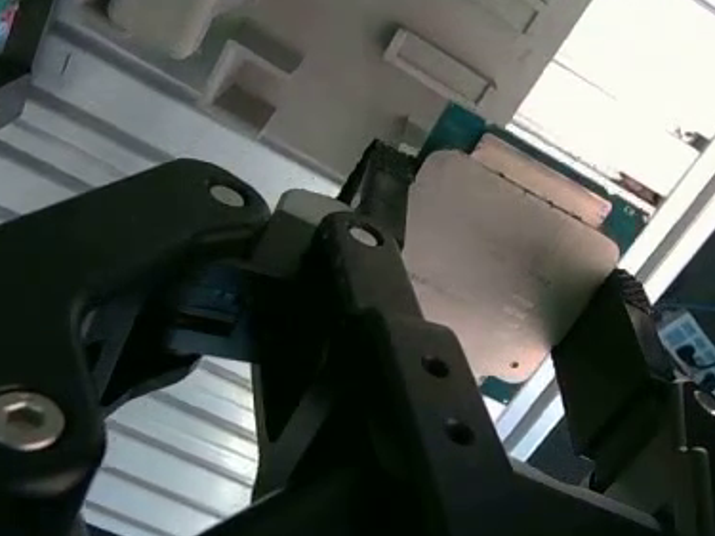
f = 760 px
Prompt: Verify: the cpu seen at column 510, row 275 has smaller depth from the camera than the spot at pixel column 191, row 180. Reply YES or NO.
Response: NO

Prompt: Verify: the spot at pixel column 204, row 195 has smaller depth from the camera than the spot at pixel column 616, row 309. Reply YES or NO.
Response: YES

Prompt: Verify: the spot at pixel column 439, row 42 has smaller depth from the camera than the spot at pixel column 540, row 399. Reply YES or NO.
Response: YES

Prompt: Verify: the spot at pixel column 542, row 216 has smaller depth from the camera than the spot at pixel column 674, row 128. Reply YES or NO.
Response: YES

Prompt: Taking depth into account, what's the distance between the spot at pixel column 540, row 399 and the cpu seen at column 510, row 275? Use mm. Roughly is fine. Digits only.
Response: 361

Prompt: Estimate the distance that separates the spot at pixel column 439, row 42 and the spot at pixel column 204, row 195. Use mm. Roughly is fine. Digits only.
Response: 295

